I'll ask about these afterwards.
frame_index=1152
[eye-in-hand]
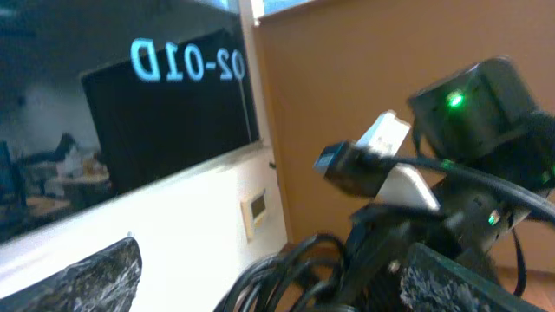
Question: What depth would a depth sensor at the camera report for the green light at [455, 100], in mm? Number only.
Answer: 203

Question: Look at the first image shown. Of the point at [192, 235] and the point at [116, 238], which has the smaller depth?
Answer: point at [116, 238]

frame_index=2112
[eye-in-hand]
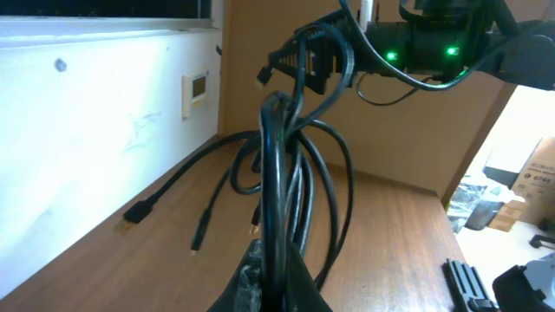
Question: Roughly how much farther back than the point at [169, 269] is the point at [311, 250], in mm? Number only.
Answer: 93

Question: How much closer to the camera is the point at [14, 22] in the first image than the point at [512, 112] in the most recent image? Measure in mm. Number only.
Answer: 1791

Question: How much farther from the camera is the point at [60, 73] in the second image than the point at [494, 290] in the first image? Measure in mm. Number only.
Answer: 368

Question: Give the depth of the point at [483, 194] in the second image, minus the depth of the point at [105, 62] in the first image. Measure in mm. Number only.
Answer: 1521

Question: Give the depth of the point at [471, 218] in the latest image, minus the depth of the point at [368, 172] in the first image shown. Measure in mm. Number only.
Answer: 2007

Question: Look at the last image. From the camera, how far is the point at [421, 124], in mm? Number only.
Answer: 865

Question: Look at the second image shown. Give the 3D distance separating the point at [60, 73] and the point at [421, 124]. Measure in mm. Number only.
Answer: 892

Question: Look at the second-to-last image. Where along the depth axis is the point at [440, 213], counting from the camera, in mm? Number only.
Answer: 177

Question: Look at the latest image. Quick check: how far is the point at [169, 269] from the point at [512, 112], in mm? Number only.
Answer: 2717

